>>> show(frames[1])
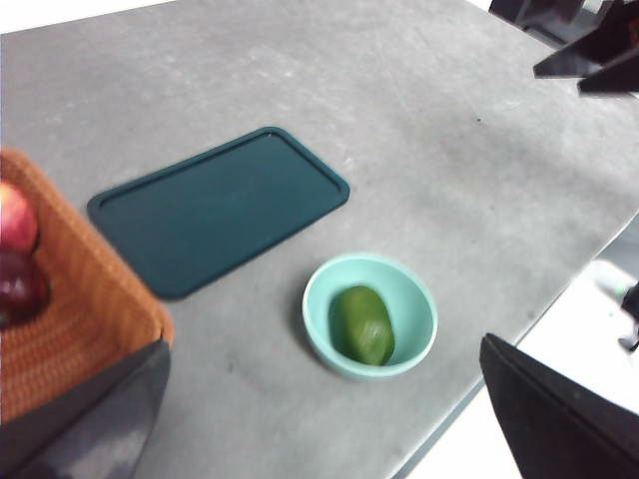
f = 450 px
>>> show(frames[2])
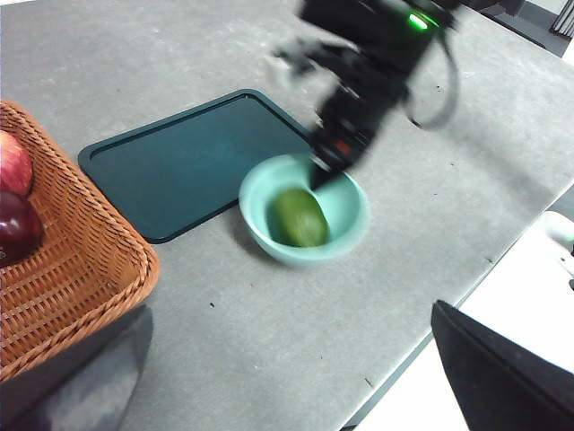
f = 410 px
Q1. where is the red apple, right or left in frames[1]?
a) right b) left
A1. b

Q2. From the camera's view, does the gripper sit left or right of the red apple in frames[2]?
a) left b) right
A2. b

